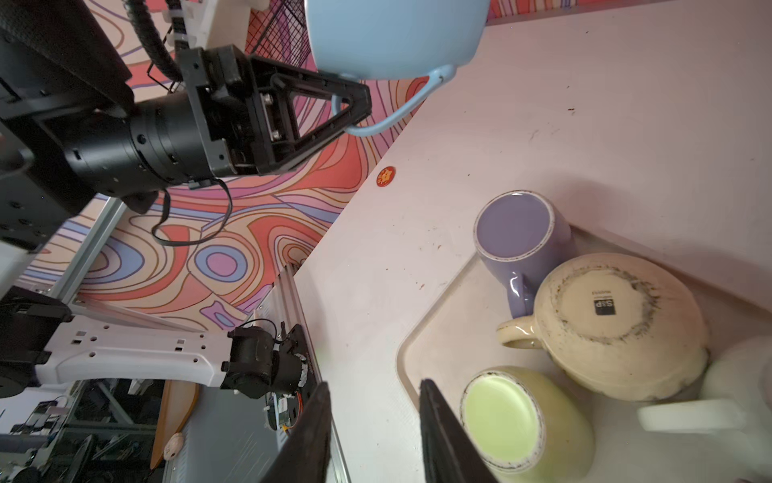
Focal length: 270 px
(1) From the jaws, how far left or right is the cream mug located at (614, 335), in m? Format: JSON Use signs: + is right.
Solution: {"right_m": 0.162}
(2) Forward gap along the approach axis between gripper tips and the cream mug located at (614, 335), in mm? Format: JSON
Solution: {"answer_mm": 68}
